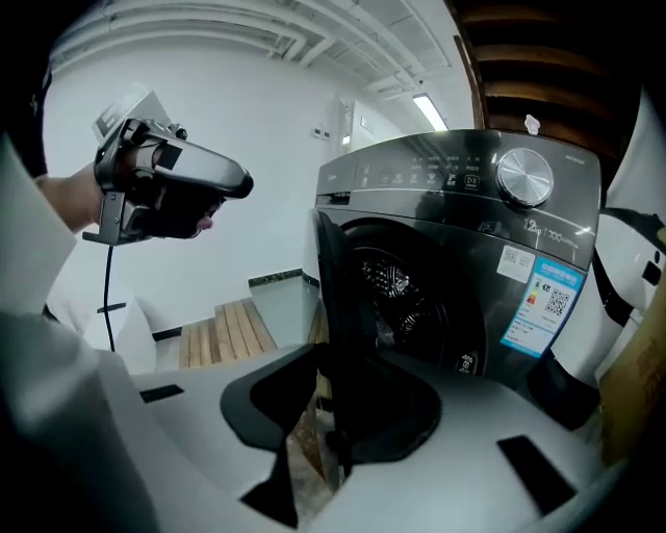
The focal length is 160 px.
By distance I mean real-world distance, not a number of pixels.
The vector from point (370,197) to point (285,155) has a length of 53.6 in.
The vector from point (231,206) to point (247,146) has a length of 20.1 in.
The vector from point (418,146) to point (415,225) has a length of 4.7 in.
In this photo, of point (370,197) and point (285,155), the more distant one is point (285,155).
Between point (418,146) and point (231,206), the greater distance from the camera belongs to point (231,206).
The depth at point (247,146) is 38.6 in.
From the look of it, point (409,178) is 8.0 in from the camera.
